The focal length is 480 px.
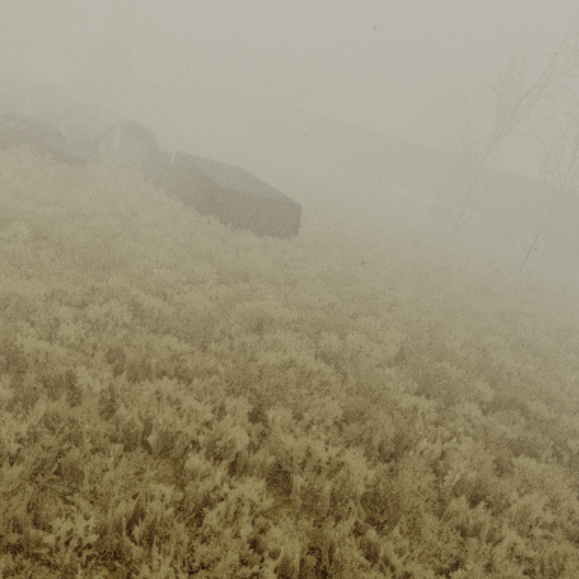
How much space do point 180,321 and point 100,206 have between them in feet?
16.5

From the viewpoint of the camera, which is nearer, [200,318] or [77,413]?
[77,413]

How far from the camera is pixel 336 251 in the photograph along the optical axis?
1626cm

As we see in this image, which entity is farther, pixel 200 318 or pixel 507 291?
pixel 507 291

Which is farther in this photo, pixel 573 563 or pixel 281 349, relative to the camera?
pixel 281 349

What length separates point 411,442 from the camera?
6613 mm

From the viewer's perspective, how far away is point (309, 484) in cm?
550

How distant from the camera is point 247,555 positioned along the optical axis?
187 inches

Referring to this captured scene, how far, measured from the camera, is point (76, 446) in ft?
17.4

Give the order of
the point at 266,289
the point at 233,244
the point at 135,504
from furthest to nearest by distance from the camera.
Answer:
the point at 233,244
the point at 266,289
the point at 135,504

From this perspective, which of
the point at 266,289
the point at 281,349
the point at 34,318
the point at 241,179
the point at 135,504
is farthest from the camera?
the point at 241,179

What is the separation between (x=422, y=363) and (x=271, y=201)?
27.0 ft

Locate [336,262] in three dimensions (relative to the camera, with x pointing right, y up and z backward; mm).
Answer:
(1520, 899, -15158)

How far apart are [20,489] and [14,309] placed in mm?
3232

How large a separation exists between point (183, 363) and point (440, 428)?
3.87 m

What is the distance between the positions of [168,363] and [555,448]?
6510 mm

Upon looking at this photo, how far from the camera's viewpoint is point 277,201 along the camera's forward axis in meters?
15.0

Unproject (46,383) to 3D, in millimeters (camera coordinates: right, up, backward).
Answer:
(-2841, -1075, -6026)

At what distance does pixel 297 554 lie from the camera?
4.56 metres

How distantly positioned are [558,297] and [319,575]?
19679 millimetres
